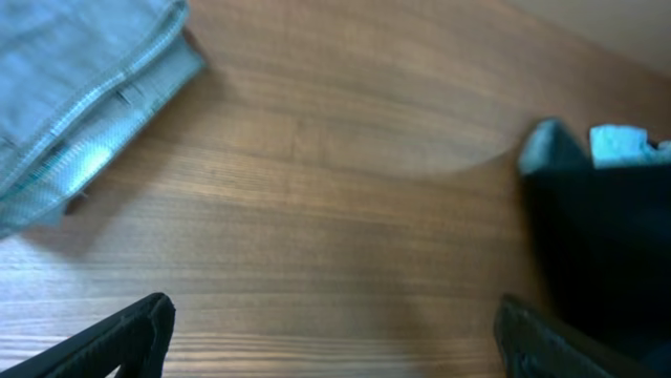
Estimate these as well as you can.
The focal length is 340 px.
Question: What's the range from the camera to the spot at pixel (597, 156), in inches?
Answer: 22.3 in

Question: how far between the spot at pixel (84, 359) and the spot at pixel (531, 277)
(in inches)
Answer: 20.3 in

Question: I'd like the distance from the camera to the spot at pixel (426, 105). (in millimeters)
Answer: 443 mm

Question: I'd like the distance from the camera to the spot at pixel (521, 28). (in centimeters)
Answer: 55.2 cm

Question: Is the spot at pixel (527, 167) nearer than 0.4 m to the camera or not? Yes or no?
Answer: no

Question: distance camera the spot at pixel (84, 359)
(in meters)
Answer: 0.063 m

